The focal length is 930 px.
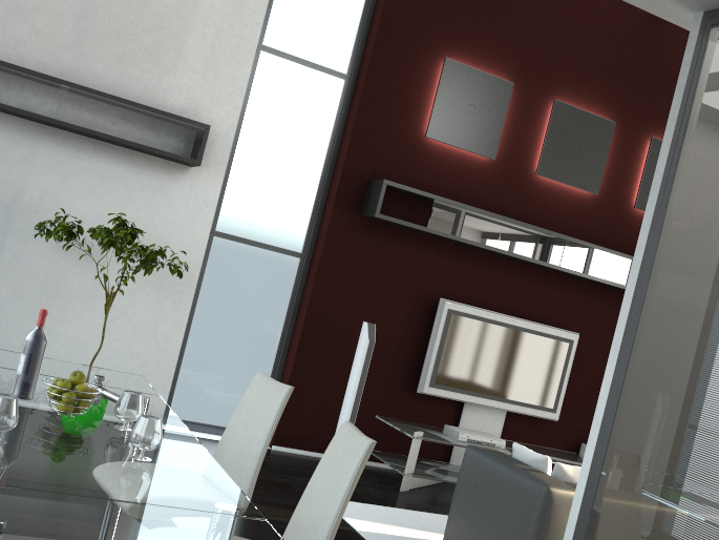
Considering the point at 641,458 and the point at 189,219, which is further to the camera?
the point at 189,219

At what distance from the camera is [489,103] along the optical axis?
784 centimetres

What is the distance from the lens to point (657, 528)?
2.96 meters

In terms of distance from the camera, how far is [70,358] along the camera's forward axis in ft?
22.4

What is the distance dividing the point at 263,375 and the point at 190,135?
318 cm

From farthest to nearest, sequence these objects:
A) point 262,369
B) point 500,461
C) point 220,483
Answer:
point 262,369 > point 500,461 > point 220,483

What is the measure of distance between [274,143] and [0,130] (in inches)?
79.2

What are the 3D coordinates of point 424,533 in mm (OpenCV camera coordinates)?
(412, 1666, 5847)

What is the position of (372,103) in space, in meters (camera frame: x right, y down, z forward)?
(0.10, -1.34, 7.51)

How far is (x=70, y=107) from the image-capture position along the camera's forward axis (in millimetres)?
6405

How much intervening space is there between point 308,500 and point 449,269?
4.97m

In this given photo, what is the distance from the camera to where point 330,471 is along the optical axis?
119 inches

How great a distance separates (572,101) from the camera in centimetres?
820

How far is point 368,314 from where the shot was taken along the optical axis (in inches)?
301

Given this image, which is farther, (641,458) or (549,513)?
(549,513)

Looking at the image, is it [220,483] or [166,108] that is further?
[166,108]

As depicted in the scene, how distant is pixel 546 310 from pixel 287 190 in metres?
2.57

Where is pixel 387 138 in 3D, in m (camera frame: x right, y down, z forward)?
(0.23, -1.07, 7.59)

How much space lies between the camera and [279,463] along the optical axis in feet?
22.7

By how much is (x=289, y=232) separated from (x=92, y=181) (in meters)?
1.59

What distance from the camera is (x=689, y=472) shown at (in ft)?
9.49

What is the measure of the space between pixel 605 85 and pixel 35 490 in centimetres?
705

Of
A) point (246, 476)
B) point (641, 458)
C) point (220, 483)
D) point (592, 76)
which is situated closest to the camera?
point (220, 483)
